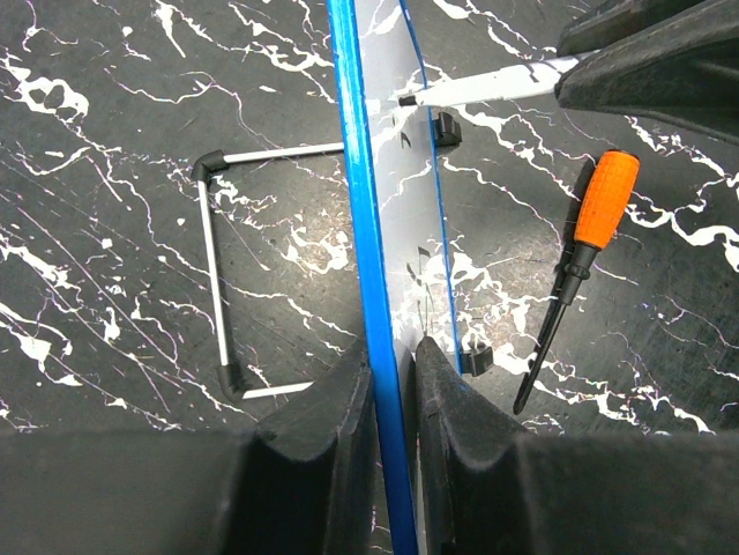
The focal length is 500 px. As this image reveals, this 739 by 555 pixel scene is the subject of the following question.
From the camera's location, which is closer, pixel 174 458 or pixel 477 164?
pixel 174 458

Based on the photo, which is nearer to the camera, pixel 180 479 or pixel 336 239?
pixel 180 479

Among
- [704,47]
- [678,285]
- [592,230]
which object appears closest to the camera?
[704,47]

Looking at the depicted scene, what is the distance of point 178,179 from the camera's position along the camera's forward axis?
330 mm

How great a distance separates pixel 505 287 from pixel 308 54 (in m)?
0.20

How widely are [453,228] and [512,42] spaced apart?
0.13 metres

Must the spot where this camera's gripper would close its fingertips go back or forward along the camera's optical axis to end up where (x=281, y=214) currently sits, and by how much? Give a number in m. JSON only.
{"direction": "forward", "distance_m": 0.181}

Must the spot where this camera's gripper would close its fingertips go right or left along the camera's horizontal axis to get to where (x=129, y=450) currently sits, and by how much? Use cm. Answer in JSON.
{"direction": "left", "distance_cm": 2.4}

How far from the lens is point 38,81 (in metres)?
0.33

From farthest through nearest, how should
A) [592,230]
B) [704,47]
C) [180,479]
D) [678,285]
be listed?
[678,285] > [592,230] > [704,47] > [180,479]

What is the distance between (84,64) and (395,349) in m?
0.32

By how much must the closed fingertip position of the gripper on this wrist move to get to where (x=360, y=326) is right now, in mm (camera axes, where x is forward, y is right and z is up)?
(182, -13, -13)

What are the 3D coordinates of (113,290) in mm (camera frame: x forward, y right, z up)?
(330, -163, -9)

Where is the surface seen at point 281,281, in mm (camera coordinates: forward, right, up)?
(331, -57, -3)

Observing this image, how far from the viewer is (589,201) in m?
0.31

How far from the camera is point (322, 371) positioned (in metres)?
0.33

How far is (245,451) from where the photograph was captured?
38 millimetres

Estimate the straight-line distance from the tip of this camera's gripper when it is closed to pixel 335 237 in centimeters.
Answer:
19.0

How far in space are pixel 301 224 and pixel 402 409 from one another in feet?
0.77

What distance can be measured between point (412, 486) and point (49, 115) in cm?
33.8

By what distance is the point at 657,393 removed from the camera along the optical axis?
33.3 centimetres

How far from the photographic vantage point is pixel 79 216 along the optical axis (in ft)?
1.08

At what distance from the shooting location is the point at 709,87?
13.3cm

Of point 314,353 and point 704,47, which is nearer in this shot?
point 704,47

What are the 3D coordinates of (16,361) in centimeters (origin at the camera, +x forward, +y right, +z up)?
(32.9, -22.3, -5.3)

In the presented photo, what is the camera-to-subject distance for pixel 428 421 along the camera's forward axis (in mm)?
85

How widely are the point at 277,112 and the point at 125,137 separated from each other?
9.8 centimetres
